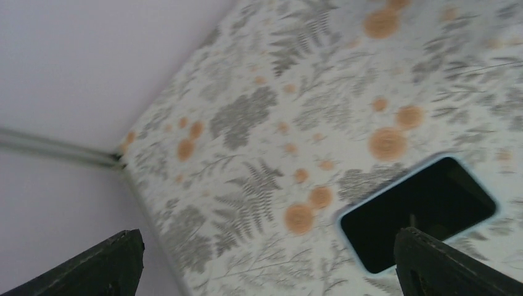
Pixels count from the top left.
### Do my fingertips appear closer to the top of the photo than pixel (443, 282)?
Yes.

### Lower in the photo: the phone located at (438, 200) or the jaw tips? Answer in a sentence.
In the photo, the jaw tips appear lower than the phone located at (438, 200).

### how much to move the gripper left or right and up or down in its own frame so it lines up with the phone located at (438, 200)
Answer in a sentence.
The gripper should go 18.6 centimetres to the right and 10.1 centimetres down.

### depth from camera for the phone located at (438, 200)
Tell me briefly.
Around 28.5 centimetres.

